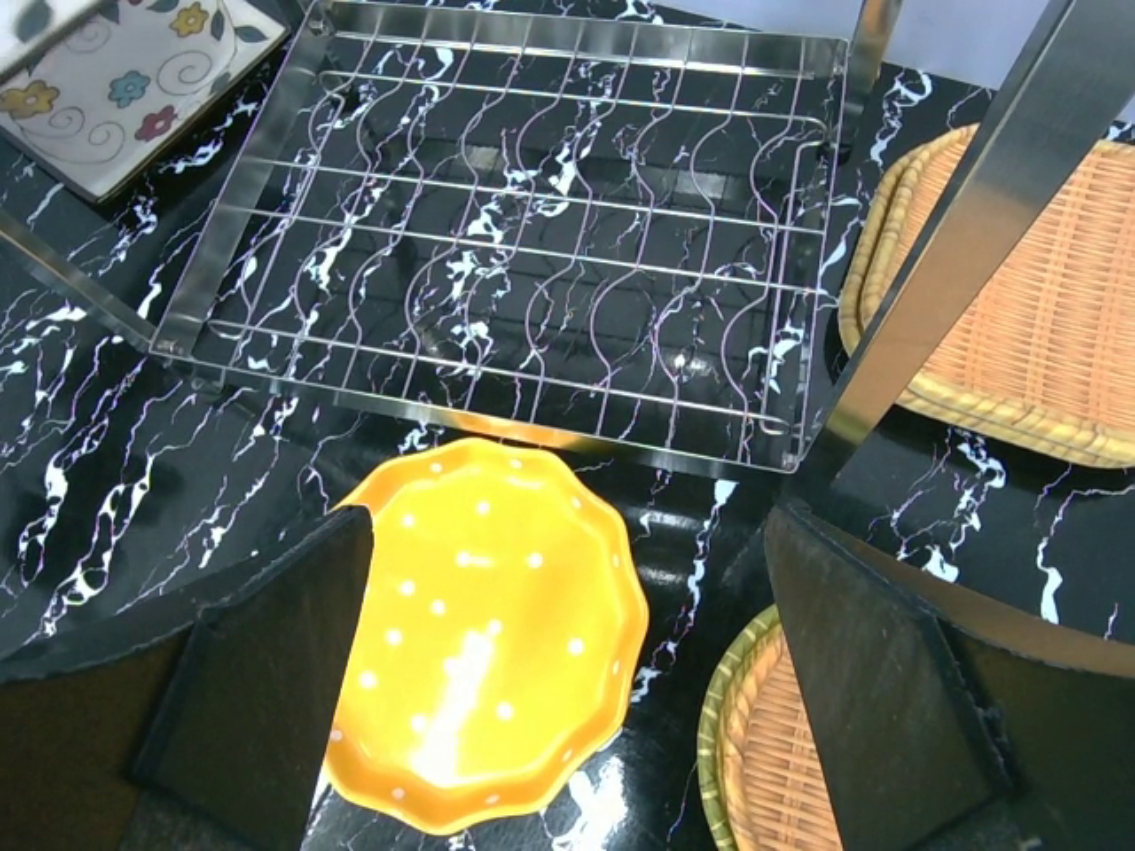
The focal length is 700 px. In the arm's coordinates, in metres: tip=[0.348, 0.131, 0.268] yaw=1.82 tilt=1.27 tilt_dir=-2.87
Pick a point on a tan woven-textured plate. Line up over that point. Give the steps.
Tan woven-textured plate: pixel (1034, 371)
Where the gripper would land: (617, 640)
Gap right in the picture ≈ 0.236 m
Gap up in the picture ≈ 0.136 m
Picture right, in the arm's axes = (cos(yaw), sin(yaw)) = (cos(1.82), sin(1.82)) = (-0.247, 0.969)
Picture up, in the arm's axes = (-sin(yaw), cos(yaw)) = (-0.969, -0.247)
Move = gap right × picture right + gap up × picture up = 0.236 × (-0.247, 0.969) + 0.136 × (-0.969, -0.247) = (-0.190, 0.195) m
Goal = tip + move = (0.348, 0.131) + (-0.190, 0.195) = (0.158, 0.326) m
Distance to move = √((-0.190)² + 0.195²) = 0.272 m
Already lined up (within 0.02 m)? 0.272 ≥ 0.02, so no
